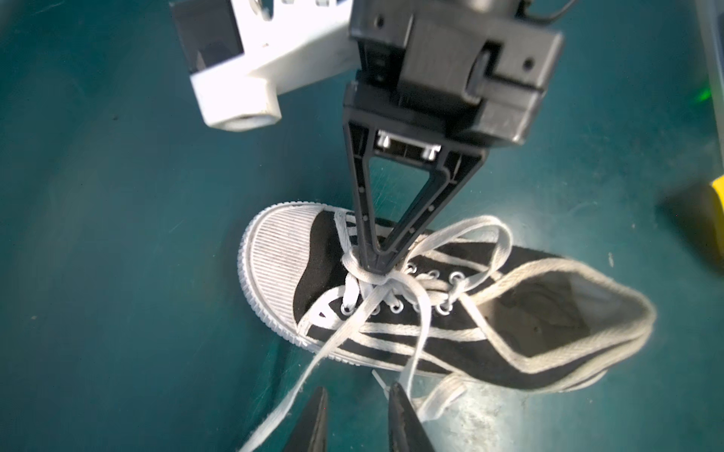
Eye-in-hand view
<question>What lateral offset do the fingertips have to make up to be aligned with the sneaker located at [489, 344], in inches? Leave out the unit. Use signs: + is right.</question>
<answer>2.7</answer>
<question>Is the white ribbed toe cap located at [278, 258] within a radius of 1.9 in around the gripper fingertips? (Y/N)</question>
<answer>N.</answer>
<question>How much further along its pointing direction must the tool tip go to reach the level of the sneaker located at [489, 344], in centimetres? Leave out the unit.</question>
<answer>3.2</answer>
